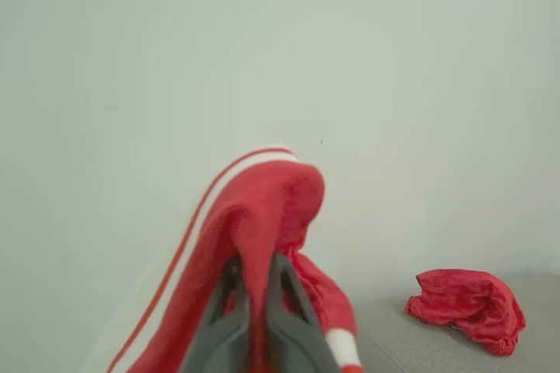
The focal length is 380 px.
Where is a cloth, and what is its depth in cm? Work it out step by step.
Position in the image: (464, 300)
Opposite edges: (458, 328), (484, 272)
Size in the image = √((484 - 458)² + (328 - 272)²) = 62 px
Actual size ≈ 9.9 cm
Distance from the camera = focal length · actual size / size in the image = 380 · 9.9 / 62 = 60.7 cm
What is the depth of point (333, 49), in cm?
60.7
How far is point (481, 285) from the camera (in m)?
0.58
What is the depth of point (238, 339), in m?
0.08
